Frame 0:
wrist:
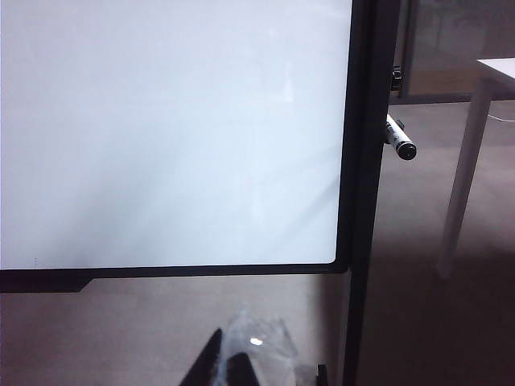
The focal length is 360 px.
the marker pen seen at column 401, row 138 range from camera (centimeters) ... 35.4
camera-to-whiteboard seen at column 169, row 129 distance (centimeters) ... 37.3
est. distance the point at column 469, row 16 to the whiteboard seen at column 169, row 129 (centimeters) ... 293.4
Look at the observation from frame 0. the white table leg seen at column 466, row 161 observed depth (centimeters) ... 115.6
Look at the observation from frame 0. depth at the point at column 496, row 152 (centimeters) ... 225.0
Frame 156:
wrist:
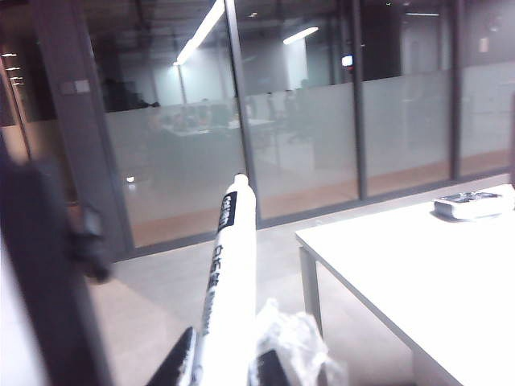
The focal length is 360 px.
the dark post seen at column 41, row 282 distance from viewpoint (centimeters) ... 20.8
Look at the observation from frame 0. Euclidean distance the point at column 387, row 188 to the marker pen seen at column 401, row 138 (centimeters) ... 170.7
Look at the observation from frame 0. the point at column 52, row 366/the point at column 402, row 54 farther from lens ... point at column 402, row 54
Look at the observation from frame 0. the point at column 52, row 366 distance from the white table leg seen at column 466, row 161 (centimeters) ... 144.7
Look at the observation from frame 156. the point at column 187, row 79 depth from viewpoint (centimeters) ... 263.7
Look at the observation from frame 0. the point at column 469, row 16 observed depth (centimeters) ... 257.6
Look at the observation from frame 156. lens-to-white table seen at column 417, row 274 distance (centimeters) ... 79.4
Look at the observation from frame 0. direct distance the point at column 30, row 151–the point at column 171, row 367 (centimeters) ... 92.9
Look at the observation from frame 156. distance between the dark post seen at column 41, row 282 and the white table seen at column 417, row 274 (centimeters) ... 75.6
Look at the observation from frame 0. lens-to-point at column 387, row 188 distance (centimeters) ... 197.3
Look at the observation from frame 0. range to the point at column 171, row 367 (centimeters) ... 111.5
